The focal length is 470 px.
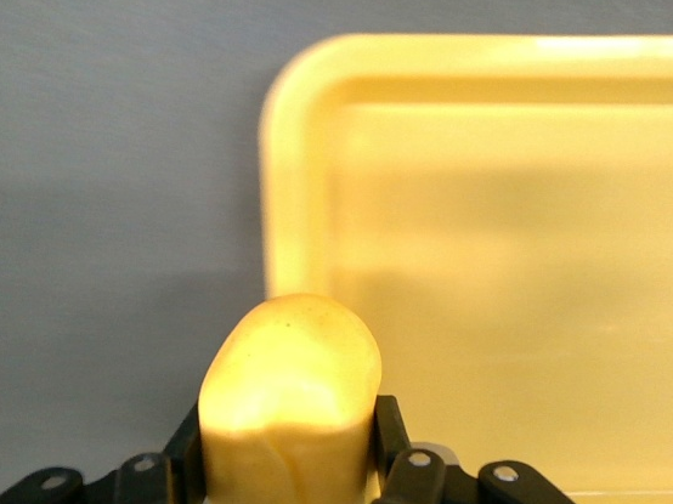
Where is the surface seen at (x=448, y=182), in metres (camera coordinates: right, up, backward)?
(0.049, 0.030, -0.208)

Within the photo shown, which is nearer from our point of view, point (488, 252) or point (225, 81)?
point (225, 81)

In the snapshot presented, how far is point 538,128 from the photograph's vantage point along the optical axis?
0.664 feet

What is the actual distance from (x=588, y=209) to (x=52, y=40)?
0.240 m

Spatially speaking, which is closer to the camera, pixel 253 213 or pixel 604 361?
pixel 253 213

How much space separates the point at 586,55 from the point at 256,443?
175 millimetres

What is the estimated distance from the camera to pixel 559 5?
0.626ft

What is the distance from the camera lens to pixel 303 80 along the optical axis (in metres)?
0.174

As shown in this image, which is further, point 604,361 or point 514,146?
point 604,361

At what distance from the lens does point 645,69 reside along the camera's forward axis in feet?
0.599

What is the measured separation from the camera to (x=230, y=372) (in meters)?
0.131

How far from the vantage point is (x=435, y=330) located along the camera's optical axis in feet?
0.751

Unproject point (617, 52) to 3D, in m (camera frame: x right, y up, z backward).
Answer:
(0.104, 0.073, -0.176)

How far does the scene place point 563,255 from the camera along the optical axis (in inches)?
8.65

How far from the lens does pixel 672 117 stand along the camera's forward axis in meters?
0.203

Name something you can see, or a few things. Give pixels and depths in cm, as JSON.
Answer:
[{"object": "potato", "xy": [289, 422], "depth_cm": 12.5}]

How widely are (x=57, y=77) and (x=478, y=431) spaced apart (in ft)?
0.856

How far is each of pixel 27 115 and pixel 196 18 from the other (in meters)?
0.084
